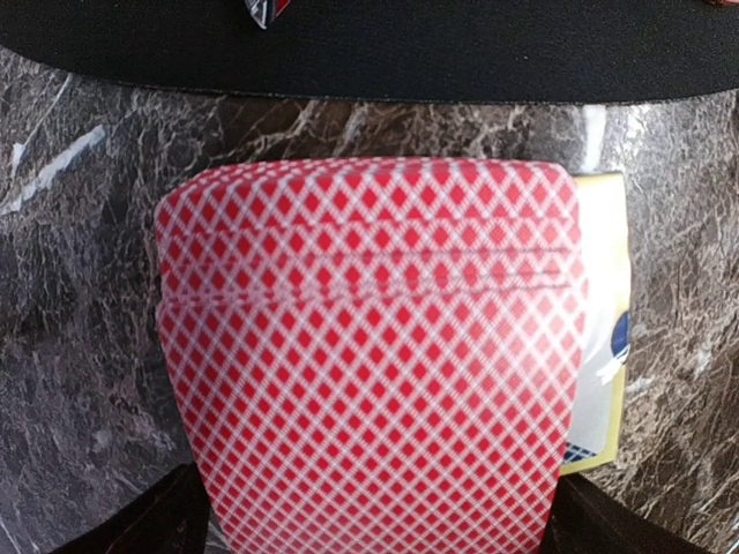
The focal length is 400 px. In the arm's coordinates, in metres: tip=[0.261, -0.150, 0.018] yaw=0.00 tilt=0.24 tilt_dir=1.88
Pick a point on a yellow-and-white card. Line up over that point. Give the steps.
Yellow-and-white card: at (601, 346)
Where the gripper would land: (370, 471)
Error right in the image ≈ 0.047 m
Error up in the image ≈ 0.044 m
Image right, in the arm's axes = (cos(yaw), sin(yaw)) = (cos(0.00), sin(0.00)) = (1.000, 0.000)
Image up, in the arm's axes = (-sin(yaw), cos(yaw)) = (0.000, 1.000)
Move = error right × image right + error up × image up = 0.047 × (1.000, 0.000) + 0.044 × (0.000, 1.000) = (0.047, 0.044) m
Goal = tip + move = (0.261, -0.150) + (0.047, 0.044) = (0.308, -0.106) m
Length of the move = √(0.047² + 0.044²) = 0.064 m
Already lined up (within 0.02 m)? 0.064 ≥ 0.02, so no
